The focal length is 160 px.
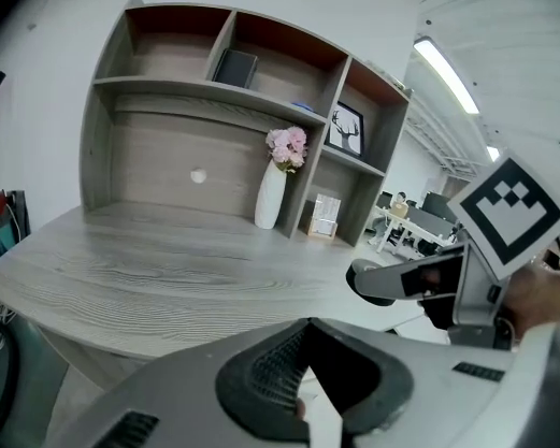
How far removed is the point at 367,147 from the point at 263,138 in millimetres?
374

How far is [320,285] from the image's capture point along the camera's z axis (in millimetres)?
298

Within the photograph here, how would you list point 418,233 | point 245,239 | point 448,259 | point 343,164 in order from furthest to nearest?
point 418,233 > point 343,164 > point 245,239 > point 448,259

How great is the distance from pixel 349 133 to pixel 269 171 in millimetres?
284

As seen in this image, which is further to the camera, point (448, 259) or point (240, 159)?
point (240, 159)

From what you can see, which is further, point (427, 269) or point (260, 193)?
point (260, 193)

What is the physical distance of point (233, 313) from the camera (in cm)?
20.0

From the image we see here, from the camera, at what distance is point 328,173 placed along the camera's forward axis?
0.555 m

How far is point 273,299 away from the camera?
0.241 metres

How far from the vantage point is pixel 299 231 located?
1.827 ft

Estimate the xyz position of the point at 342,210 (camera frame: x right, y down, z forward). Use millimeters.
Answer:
(245, -59, 613)

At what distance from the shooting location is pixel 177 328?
158mm

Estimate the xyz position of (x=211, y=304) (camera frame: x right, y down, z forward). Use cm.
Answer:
(-9.8, 10.9, 20.4)

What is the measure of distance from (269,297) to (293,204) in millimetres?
300

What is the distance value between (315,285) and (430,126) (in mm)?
4158

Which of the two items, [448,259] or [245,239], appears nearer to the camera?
[448,259]

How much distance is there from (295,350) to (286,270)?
0.809 feet

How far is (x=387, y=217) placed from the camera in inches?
105.86

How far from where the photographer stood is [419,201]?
3548 millimetres

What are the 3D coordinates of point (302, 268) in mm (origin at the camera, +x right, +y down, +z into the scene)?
(48, 97, 344)

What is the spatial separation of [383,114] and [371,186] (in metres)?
0.292

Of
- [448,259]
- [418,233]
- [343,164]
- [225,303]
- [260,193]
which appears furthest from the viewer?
[418,233]

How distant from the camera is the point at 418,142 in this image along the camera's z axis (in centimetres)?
292.9
